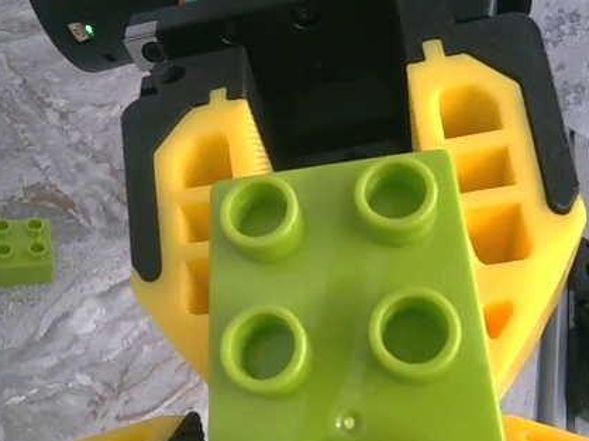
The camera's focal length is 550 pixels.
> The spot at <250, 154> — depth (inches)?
4.1 inches
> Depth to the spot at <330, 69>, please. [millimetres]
129 millimetres
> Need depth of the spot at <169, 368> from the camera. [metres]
0.311 metres
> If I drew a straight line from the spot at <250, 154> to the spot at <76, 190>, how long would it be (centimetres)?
29.4 centimetres
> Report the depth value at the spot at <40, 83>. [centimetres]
41.6 centimetres
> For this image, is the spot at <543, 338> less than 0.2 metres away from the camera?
no
